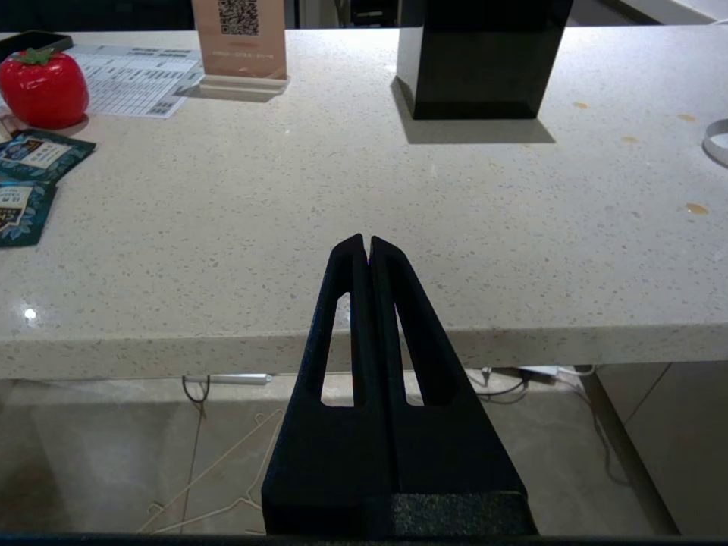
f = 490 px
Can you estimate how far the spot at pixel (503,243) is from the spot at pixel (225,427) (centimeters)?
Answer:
It comes to 101.7 cm.
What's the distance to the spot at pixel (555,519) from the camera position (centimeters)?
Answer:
That's 110.1 cm.
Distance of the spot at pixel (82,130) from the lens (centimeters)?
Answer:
I'd estimate 49.8 cm.
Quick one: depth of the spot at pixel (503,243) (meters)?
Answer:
Depth: 0.392 m.
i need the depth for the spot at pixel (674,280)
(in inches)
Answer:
Around 14.5 in.
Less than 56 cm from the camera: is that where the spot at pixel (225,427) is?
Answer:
No.
